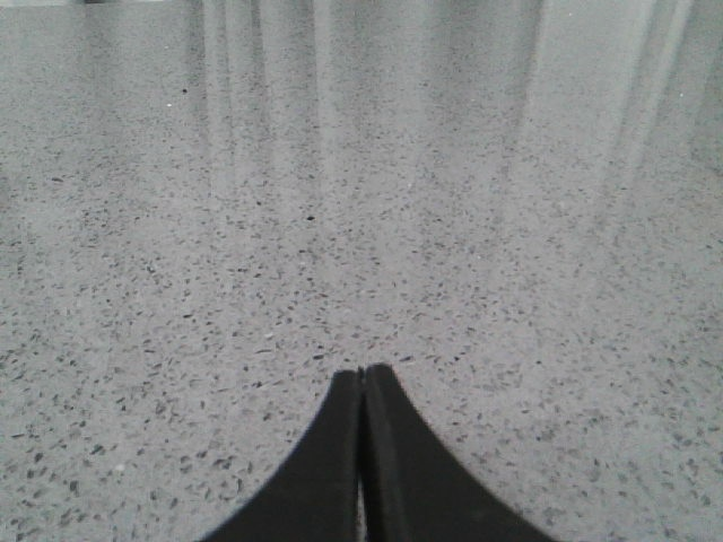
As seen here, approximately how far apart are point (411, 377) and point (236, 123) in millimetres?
211

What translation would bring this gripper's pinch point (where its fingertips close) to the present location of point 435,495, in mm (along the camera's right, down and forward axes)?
(8, -2, -47)

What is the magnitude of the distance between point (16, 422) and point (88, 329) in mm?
38

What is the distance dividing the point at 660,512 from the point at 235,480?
108 millimetres

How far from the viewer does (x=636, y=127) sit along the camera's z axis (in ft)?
1.066

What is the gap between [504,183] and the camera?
0.271m

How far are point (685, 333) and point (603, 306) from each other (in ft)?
0.087

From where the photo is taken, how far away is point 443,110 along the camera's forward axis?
1.124ft

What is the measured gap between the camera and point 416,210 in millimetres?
251

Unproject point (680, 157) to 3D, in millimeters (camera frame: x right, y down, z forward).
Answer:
(165, -53, 294)

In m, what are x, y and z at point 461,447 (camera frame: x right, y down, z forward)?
(0.026, 0.052, 0.154)

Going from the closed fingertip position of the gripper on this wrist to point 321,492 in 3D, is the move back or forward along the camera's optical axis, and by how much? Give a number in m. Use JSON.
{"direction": "back", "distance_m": 0.046}

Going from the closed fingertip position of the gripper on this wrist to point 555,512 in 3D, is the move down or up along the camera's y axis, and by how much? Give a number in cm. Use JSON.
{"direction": "down", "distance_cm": 3.1}

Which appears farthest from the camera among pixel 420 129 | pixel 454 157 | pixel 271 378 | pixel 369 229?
pixel 420 129

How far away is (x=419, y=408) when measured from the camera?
164 millimetres

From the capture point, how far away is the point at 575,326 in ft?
0.630

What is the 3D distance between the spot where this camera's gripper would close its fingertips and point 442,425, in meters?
0.050

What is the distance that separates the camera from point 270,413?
0.531 feet

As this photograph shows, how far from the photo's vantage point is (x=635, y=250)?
0.228m

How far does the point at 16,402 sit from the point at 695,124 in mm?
359

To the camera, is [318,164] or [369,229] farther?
[318,164]

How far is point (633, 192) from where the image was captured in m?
0.265

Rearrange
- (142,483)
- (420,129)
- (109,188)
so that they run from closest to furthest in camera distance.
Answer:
1. (142,483)
2. (109,188)
3. (420,129)

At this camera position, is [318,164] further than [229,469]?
Yes

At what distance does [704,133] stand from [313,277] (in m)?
0.250

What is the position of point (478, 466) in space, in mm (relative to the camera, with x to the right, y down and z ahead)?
(30, 56, 149)
